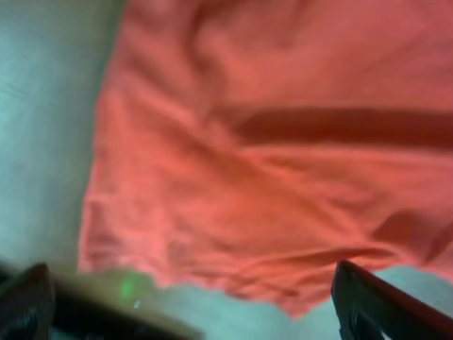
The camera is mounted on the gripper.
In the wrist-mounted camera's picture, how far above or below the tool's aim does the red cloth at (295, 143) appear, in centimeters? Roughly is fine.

up by 1

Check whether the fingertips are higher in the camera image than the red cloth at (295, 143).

no

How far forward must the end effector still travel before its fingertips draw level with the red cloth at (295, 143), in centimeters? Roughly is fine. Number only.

9

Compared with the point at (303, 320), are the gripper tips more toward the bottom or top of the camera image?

top

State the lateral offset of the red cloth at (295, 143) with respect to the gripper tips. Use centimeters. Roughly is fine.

right by 6

